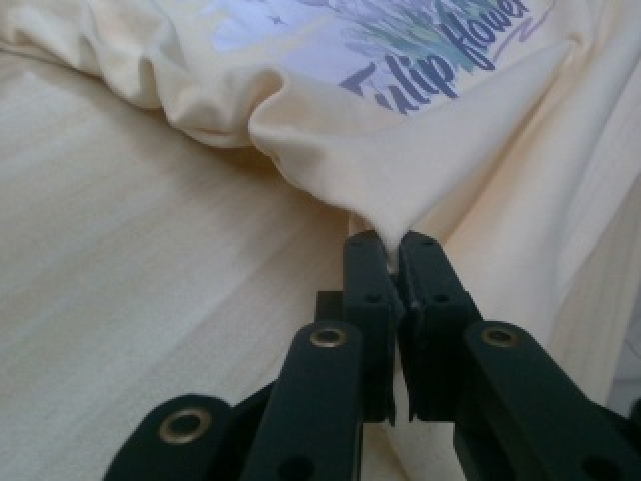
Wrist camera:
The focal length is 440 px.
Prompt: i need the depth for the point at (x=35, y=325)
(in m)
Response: 0.113 m.

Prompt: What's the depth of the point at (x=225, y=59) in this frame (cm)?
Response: 17.7 cm.

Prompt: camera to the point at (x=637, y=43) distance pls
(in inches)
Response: 9.5 in.

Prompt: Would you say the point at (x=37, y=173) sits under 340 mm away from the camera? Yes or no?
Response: Yes.

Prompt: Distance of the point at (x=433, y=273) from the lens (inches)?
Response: 3.4 in.

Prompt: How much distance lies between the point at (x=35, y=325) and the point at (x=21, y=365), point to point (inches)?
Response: 0.4 in.

